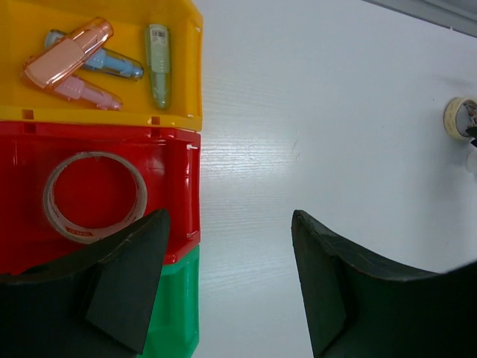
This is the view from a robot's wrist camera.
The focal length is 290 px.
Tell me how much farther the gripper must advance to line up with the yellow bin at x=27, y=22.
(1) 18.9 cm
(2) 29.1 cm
1
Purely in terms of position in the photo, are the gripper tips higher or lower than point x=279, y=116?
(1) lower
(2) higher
1
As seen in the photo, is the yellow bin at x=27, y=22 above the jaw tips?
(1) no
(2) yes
2
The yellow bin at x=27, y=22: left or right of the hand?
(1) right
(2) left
2
